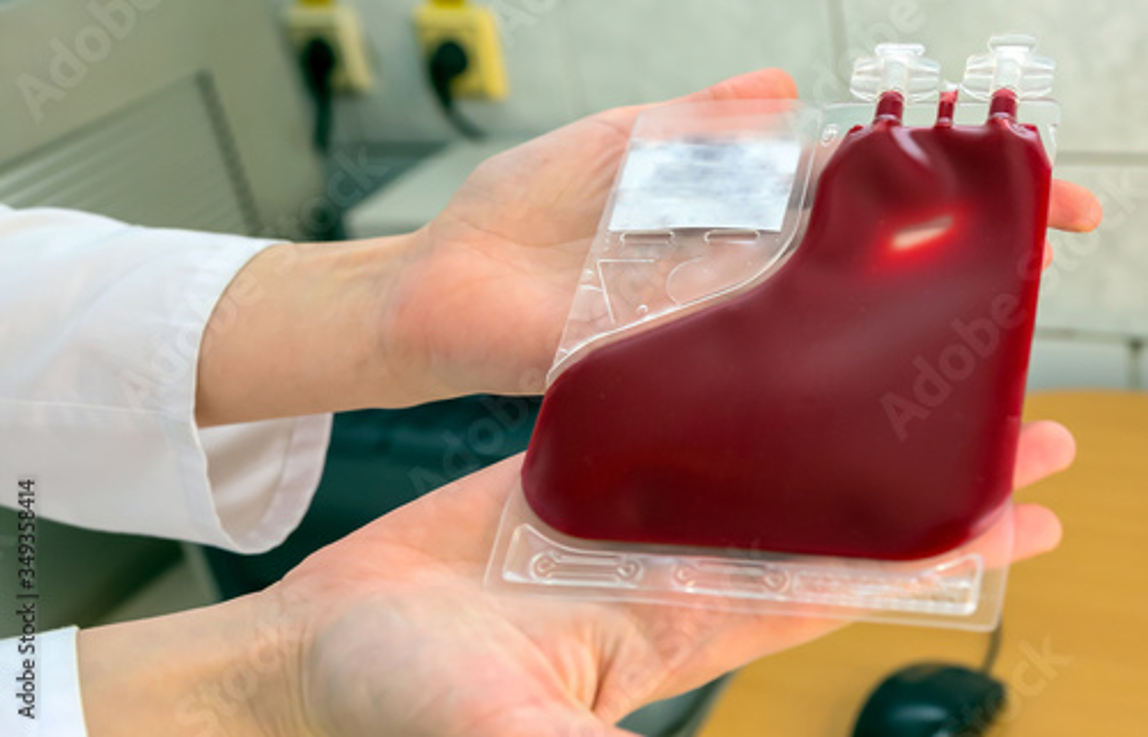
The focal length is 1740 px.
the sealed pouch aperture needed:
11.1 centimeters
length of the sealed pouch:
15.6 centimeters
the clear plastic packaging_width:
11.1 centimeters
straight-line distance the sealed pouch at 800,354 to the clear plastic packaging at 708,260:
4.4 centimeters
